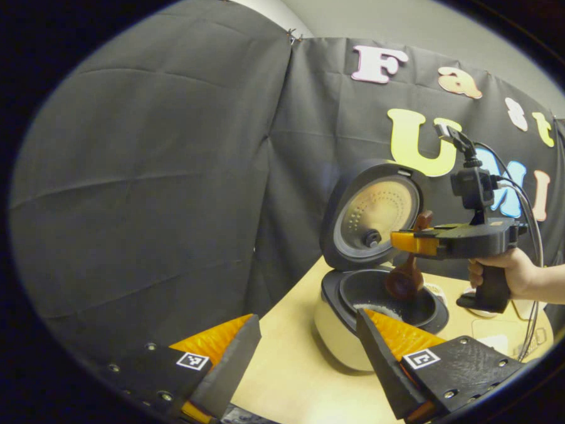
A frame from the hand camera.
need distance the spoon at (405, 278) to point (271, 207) Roughly 755 millimeters.
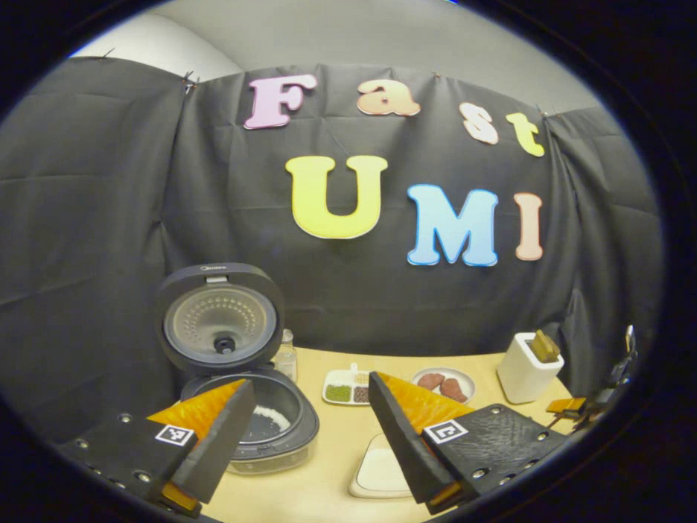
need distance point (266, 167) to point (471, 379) Roughly 1110 millimeters.
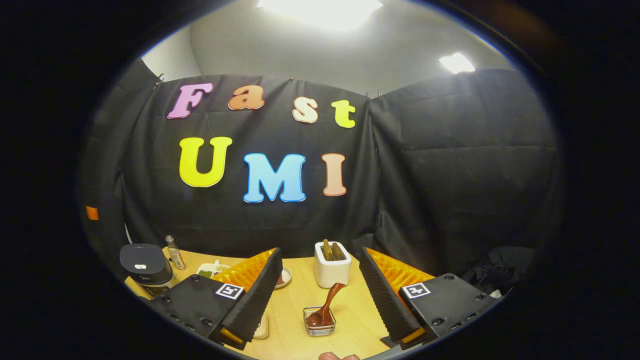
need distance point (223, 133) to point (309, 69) Roughly 940 millimeters.
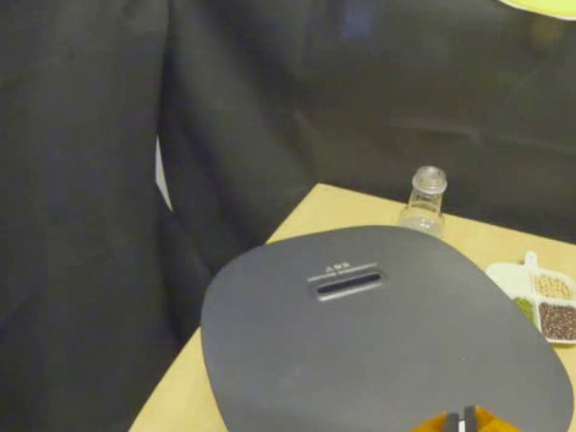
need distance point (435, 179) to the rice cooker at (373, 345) Roughly 232 millimeters.
